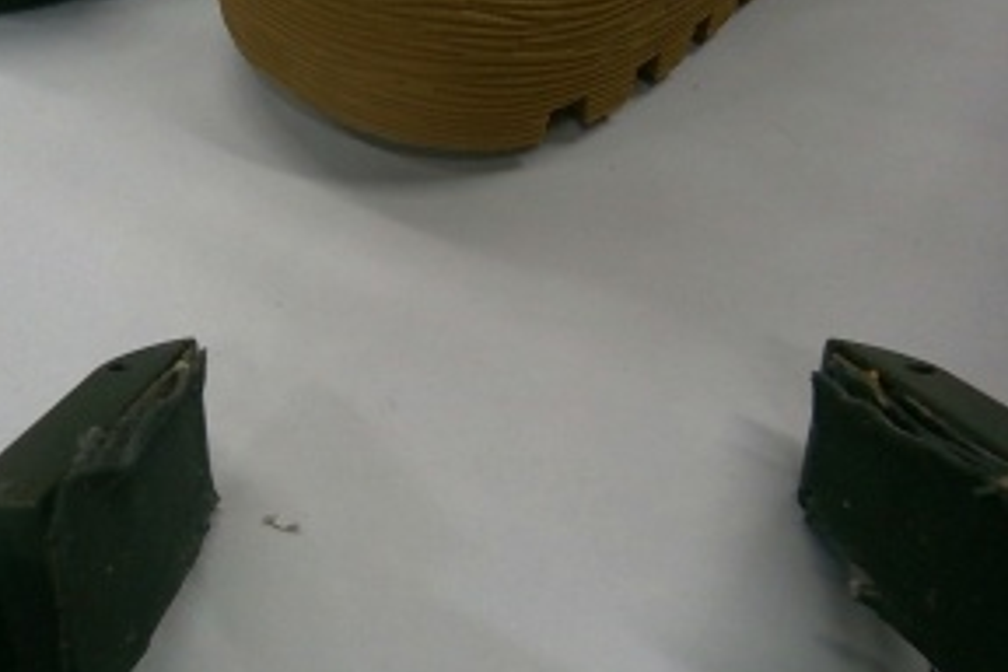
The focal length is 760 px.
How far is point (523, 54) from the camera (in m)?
0.118
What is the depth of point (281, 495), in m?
0.104
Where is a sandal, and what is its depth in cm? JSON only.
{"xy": [449, 29], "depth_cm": 11.3}
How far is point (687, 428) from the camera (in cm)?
10.9
